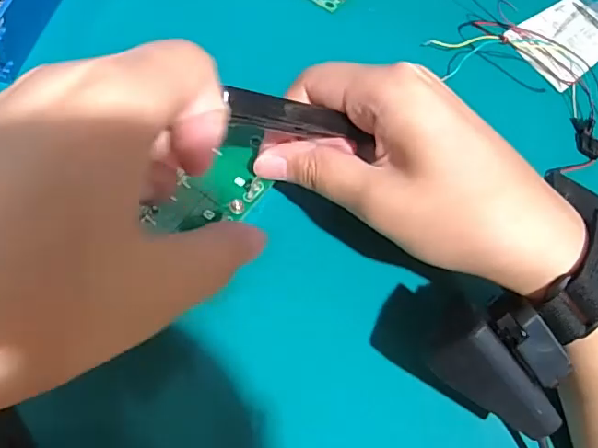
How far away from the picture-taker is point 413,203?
21.8cm

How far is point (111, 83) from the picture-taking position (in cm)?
12.3

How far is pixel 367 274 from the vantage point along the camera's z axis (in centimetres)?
27.4

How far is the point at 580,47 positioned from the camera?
429mm

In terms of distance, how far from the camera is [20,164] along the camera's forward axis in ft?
0.34

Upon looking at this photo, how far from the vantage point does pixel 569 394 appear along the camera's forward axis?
243mm

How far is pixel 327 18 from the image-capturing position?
0.35 metres

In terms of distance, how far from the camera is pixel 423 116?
20.9 centimetres

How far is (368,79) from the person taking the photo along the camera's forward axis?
217 mm
